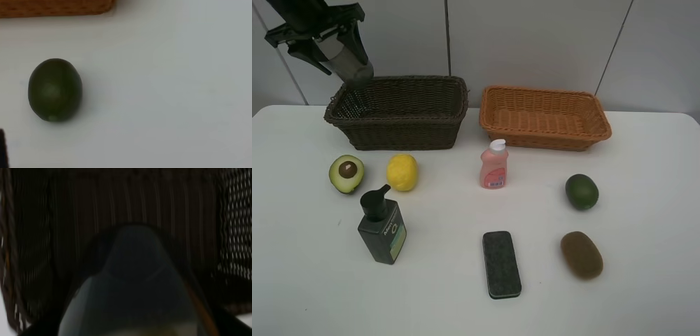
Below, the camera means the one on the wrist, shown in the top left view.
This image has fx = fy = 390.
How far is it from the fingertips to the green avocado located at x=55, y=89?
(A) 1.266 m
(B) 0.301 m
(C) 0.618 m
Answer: B
